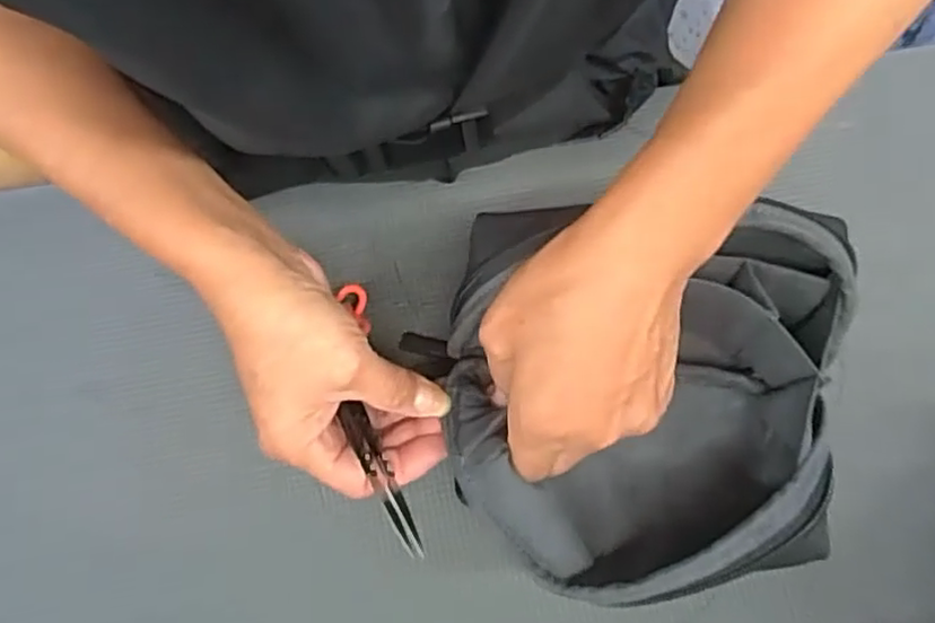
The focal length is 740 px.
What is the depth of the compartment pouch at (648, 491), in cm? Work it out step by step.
Endpoints: (400, 337), (844, 337)
Physical span ≈ 18.3 cm
Span in pixels = 844 - 400 = 444 px
Distance = focal length * physical span / span in pixels = 740 * 18.3 / 444 = 30.5 cm
